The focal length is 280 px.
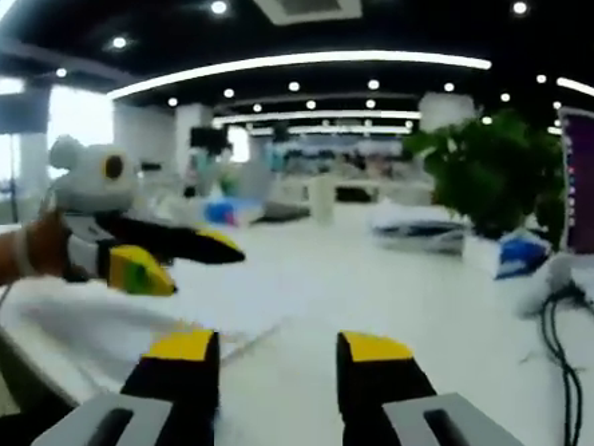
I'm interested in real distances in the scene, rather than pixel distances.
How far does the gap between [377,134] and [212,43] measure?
3367mm

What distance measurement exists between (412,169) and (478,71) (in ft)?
7.69

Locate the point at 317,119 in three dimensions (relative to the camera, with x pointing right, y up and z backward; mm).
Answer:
(415, 1939, -5134)

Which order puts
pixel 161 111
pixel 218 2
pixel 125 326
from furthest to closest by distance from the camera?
pixel 161 111 → pixel 218 2 → pixel 125 326

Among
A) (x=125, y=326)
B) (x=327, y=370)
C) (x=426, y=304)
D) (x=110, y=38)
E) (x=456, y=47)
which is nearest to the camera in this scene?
(x=327, y=370)

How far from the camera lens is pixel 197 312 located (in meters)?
0.28

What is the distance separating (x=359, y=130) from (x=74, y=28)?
5.04 m

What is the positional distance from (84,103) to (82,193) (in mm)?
5385

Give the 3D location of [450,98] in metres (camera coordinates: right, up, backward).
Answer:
(3.107, 2.394, -4.683)

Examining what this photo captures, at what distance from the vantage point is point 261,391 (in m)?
0.18

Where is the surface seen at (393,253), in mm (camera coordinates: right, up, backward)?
(181, -58, -508)

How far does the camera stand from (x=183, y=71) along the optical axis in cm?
407.3

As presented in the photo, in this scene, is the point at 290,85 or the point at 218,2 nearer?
the point at 218,2

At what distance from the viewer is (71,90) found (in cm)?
332.9

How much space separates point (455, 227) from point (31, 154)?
16.219ft

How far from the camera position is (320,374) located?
19.8 centimetres

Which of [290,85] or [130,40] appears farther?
[290,85]

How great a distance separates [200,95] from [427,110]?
184.32 inches

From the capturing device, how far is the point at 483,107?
4.48 m

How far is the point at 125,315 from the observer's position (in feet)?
0.84

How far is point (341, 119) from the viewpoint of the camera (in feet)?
16.75

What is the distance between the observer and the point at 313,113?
510.6 centimetres

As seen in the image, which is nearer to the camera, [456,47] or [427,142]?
[427,142]
